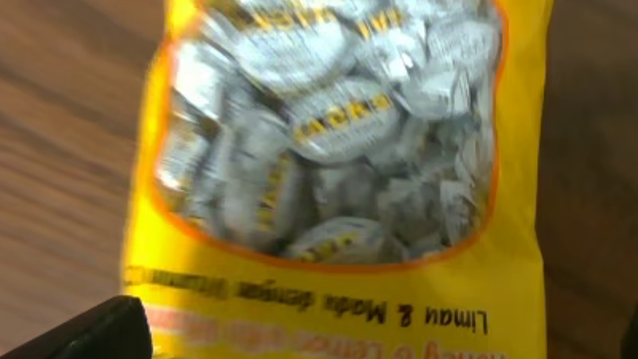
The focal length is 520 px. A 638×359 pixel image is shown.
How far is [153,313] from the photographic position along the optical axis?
4.57 inches

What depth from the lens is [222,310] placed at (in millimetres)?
113

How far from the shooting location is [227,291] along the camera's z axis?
0.11 meters

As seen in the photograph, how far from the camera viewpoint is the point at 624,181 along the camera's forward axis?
0.442ft

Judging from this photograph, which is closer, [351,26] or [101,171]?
[351,26]

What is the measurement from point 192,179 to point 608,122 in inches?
4.43

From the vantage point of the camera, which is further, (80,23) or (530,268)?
(80,23)

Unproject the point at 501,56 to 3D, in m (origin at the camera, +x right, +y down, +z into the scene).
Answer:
(0.044, -0.029, 0.118)

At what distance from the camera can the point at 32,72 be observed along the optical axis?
16.2cm

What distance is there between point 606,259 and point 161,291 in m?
0.11

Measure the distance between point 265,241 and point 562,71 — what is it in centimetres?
9.7

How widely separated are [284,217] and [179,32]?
5.6 centimetres

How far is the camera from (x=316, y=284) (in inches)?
4.38

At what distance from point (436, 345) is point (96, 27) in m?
0.13

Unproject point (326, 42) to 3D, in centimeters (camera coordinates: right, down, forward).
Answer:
(0.2, -3.3, 12.4)

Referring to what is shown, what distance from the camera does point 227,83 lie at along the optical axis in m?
0.13

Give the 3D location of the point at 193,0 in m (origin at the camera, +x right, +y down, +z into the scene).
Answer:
(-0.032, -0.046, 0.134)

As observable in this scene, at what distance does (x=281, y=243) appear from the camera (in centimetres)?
11.4

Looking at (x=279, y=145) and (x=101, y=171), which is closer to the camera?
(x=279, y=145)

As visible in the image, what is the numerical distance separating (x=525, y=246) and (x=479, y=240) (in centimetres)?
1.1

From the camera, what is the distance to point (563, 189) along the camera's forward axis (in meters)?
0.14
